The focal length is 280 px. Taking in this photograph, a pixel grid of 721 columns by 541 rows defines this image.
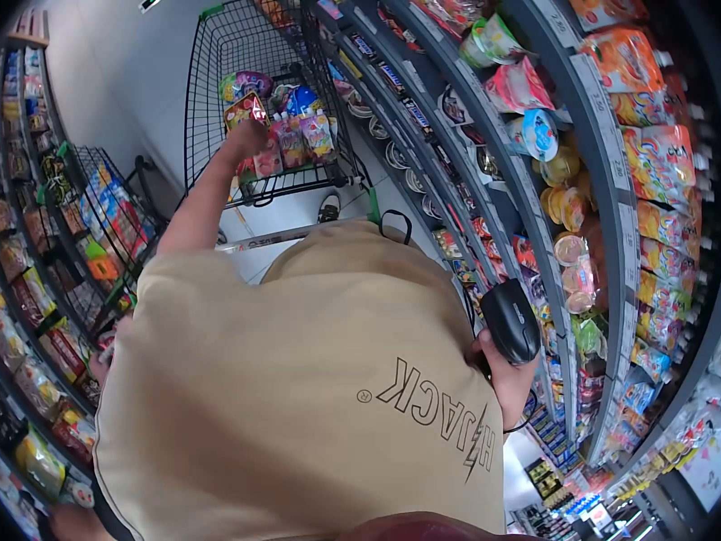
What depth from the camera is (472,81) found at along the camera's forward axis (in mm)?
418

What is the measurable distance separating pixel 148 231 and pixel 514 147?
1279 millimetres

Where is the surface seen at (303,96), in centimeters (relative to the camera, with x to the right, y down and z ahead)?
(-17.5, -52.9, 71.3)

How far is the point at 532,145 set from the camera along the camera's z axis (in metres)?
0.411

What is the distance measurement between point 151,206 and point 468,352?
1.408 meters

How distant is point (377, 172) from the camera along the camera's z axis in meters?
1.476

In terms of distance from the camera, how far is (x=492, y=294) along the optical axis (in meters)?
0.296

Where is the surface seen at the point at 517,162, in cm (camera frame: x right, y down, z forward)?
(33.1, -22.8, 48.5)

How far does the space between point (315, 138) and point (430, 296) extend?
23.97 inches

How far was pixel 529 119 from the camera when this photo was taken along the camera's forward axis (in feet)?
1.273

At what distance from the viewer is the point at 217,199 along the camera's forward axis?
43.0 cm

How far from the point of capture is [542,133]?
406mm

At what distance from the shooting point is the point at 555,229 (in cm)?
53.7

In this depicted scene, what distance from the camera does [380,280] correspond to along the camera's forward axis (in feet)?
1.050

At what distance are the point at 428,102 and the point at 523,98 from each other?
35.6 cm

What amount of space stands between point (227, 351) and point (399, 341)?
0.160 m

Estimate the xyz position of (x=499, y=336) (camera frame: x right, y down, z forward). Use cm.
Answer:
(16.2, 7.7, 28.8)

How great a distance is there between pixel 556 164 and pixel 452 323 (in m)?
0.408
